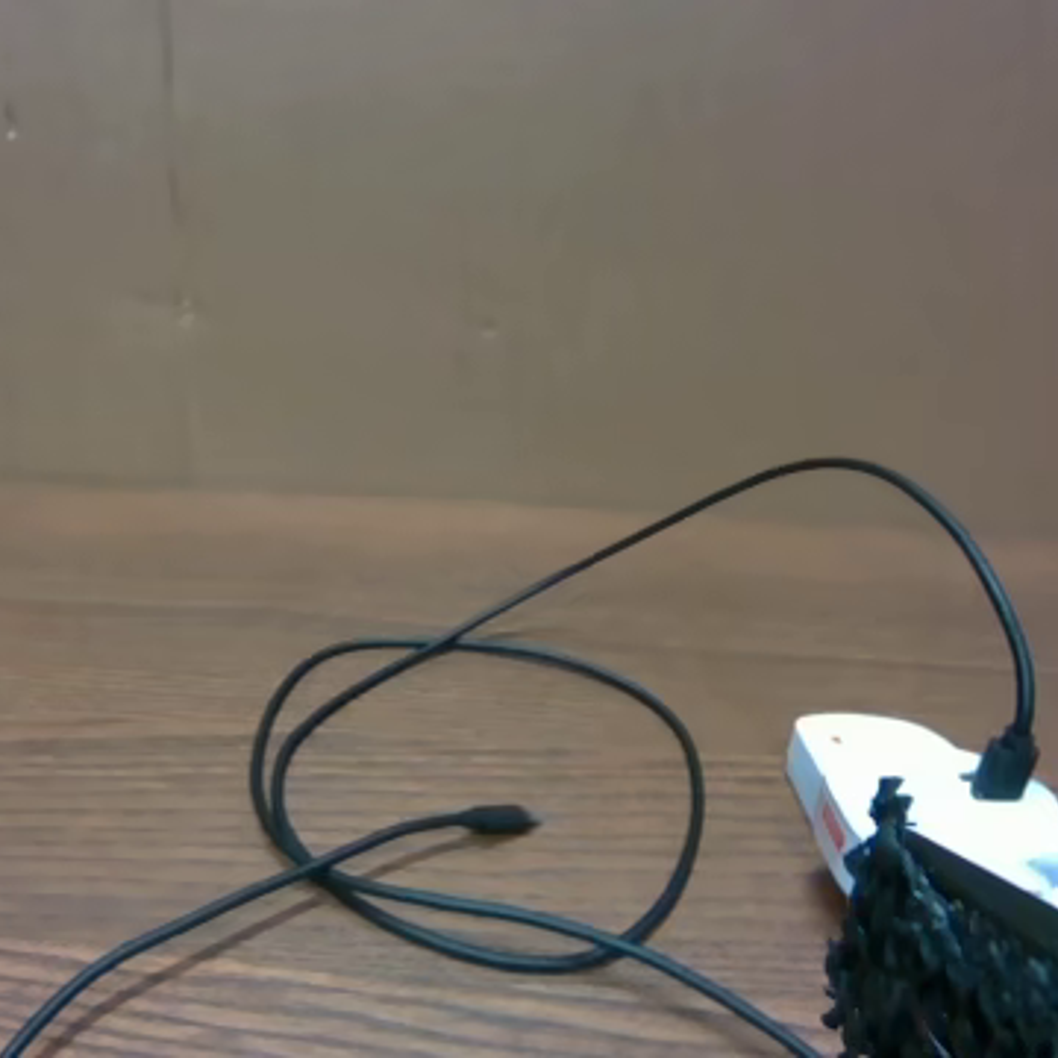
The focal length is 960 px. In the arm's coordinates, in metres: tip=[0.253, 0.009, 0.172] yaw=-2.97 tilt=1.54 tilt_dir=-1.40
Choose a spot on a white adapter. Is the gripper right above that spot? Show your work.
White adapter: pixel (1009, 836)
Where the gripper would land: below the picture
Offset right in the picture ≈ 0.189 m
Offset up in the picture ≈ 0.145 m
Picture right, in the arm's axes = (cos(yaw), sin(yaw)) = (cos(-2.97), sin(-2.97)) = (-0.985, -0.171)
Picture up, in the arm's axes = (-sin(yaw), cos(yaw)) = (0.171, -0.985)
Move = offset right × picture right + offset up × picture up = 0.189 × (-0.985, -0.171) + 0.145 × (0.171, -0.985) = (-0.161, -0.175) m
Goal = tip + move = (0.253, 0.009) + (-0.161, -0.175) = (0.092, -0.166) m
Distance to move = √((-0.161)² + (-0.175)²) = 0.238 m
Lined up (within 0.02 m)? 0.238 ≥ 0.02, so no
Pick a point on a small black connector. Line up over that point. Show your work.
Small black connector: pixel (1009, 753)
Where the gripper would land: below the picture
Offset right in the picture ≈ 0.191 m
Offset up in the picture ≈ 0.160 m
Picture right, in the arm's axes = (cos(yaw), sin(yaw)) = (cos(-2.97), sin(-2.97)) = (-0.985, -0.171)
Picture up, in the arm's axes = (-sin(yaw), cos(yaw)) = (0.171, -0.985)
Move = offset right × picture right + offset up × picture up = 0.191 × (-0.985, -0.171) + 0.160 × (0.171, -0.985) = (-0.161, -0.190) m
Goal = tip + move = (0.253, 0.009) + (-0.161, -0.190) = (0.092, -0.181) m
Distance to move = √((-0.161)² + (-0.190)²) = 0.249 m
Lined up already (within 0.02 m)? 0.249 ≥ 0.02, so no
